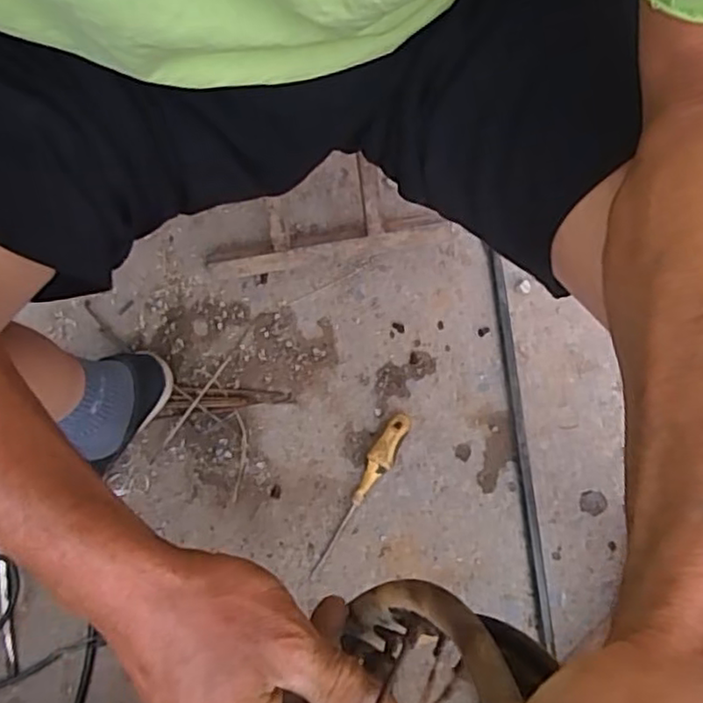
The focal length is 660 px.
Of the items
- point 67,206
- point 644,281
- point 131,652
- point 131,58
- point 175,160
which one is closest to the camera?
point 644,281

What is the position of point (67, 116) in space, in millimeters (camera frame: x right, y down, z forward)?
(-163, -135, 378)

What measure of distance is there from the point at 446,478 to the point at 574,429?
0.17 meters

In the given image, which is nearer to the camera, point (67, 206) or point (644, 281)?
point (644, 281)

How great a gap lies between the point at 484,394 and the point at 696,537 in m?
0.66

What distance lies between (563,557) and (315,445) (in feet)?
1.03

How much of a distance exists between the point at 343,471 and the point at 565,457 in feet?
0.87

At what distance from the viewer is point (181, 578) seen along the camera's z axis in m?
0.27

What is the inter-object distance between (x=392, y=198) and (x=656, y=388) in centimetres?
67.1

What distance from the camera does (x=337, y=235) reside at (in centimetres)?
82.8

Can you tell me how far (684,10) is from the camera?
0.23 metres

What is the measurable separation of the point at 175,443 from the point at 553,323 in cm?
47.8

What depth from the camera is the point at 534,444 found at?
2.575ft

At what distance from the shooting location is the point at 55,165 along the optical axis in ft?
1.22

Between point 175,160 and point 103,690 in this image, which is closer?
point 175,160

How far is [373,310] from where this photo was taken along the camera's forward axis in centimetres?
81.2

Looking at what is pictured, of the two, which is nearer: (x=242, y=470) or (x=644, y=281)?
(x=644, y=281)

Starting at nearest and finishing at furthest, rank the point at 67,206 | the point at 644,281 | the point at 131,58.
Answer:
1. the point at 644,281
2. the point at 131,58
3. the point at 67,206

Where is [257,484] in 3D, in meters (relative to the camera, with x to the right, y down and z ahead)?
(-0.109, 0.154, 0.766)

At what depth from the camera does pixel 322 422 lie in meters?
0.78

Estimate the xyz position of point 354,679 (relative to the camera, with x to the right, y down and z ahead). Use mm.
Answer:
(1, 140, 281)

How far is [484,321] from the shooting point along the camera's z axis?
812 mm

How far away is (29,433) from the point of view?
0.906 ft
